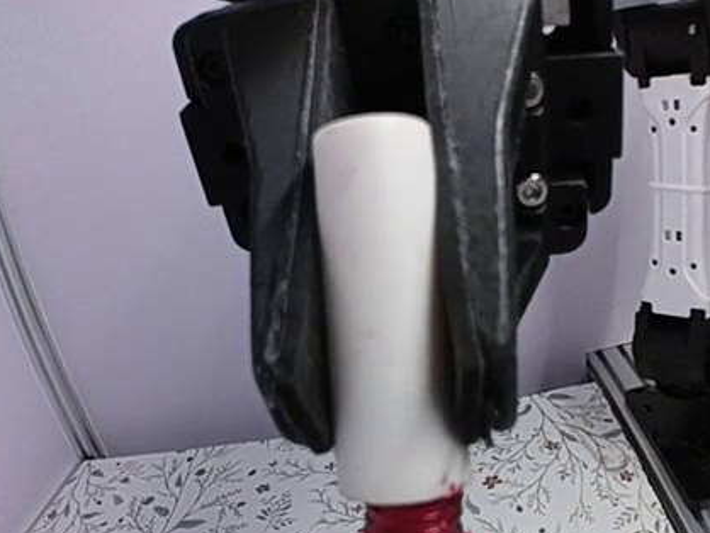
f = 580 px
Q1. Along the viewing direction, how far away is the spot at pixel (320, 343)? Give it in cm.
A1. Roughly 6.4 centimetres.

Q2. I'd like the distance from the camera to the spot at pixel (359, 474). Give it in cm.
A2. Close to 6.2 centimetres.

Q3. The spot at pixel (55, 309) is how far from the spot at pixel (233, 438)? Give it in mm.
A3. I get 313 millimetres.

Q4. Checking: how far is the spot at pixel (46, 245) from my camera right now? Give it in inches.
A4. Close to 28.3 inches.

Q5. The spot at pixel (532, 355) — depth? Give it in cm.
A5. 70.2 centimetres.

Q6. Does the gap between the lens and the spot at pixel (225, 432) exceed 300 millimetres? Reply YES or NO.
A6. YES

